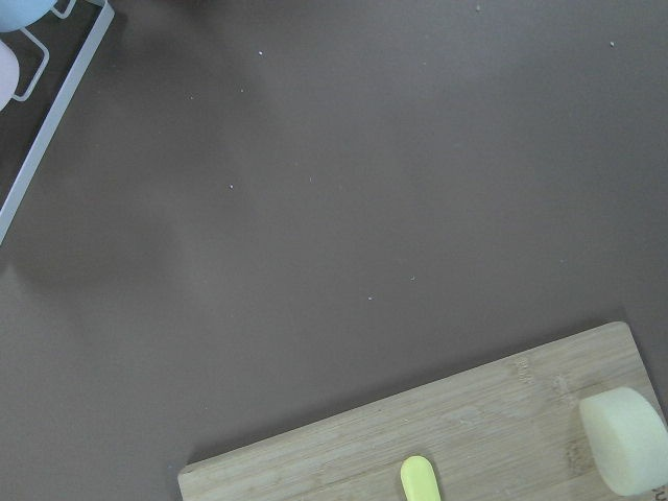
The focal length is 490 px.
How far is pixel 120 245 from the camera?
0.36 metres

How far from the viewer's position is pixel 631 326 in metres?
0.36

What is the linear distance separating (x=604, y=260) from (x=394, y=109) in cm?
19.9

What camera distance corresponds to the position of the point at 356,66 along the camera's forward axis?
15.22 inches

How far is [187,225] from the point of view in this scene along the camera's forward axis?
36.2cm

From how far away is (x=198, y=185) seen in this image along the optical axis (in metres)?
0.37

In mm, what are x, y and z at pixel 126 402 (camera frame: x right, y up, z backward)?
(-146, -105, -342)

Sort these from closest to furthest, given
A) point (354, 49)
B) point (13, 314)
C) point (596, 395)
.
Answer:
point (596, 395)
point (13, 314)
point (354, 49)

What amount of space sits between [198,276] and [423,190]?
18.1 centimetres

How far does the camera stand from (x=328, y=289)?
0.36 metres

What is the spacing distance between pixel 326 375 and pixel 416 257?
0.11 meters

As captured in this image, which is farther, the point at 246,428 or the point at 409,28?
the point at 409,28

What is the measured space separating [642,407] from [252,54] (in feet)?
1.23

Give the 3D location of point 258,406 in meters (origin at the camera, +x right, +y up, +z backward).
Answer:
(-0.054, -0.108, -0.344)

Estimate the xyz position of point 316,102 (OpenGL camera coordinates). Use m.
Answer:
(-0.014, 0.118, -0.381)

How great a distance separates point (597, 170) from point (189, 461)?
0.37m

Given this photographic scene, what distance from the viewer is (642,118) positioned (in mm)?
387

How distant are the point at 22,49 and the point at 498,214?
0.38m

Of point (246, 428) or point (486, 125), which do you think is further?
point (486, 125)

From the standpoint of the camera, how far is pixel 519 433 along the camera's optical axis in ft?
1.08

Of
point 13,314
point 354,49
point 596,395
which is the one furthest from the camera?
point 354,49

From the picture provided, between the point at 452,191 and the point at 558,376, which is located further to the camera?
the point at 452,191

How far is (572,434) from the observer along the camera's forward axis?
0.33 metres
